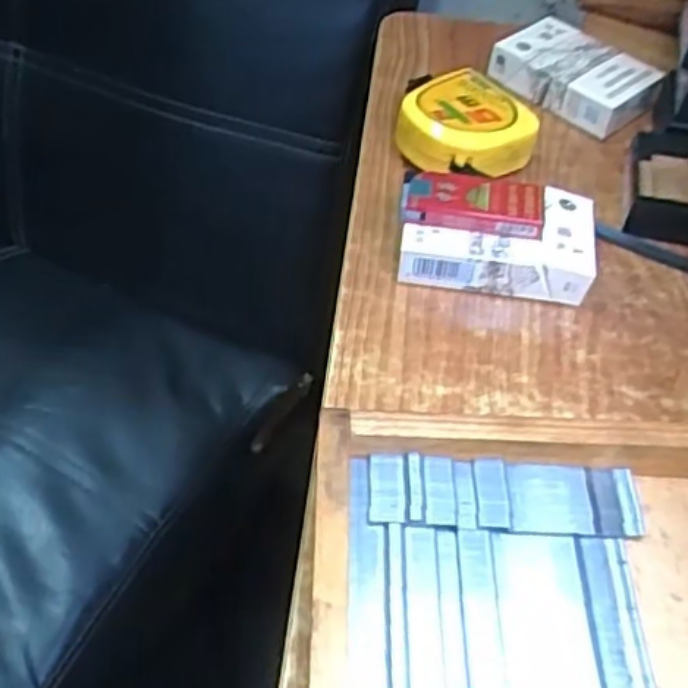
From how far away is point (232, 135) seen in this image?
769 millimetres

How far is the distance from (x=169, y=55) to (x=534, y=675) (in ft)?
2.049

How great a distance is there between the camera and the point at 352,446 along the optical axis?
32.4 centimetres

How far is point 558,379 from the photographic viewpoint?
0.375m

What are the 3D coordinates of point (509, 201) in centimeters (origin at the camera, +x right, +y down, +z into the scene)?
(7.8, -6.7, 39.7)

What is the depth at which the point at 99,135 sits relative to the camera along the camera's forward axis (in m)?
0.831

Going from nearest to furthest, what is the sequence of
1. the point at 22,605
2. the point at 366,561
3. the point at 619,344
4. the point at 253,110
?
the point at 366,561, the point at 619,344, the point at 22,605, the point at 253,110

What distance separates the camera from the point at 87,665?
0.878m

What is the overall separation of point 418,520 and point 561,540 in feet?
0.177

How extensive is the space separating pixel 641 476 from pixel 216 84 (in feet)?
1.771

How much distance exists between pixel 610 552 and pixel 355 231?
204 mm

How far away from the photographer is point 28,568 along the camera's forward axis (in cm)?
68.3

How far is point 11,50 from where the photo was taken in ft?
2.704

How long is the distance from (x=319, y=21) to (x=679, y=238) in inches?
15.21

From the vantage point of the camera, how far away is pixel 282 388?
82.6cm

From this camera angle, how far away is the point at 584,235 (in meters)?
0.405

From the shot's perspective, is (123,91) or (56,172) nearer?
(123,91)

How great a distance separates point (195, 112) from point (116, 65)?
0.289ft

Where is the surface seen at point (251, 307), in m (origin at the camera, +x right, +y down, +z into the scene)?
(-0.095, -0.038, 0.861)

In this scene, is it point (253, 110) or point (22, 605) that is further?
point (253, 110)

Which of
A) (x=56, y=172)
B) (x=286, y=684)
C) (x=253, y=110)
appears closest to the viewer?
(x=286, y=684)

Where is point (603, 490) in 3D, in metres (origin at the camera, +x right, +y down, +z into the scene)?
(0.101, 0.057, 0.329)

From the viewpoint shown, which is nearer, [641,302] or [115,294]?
[641,302]
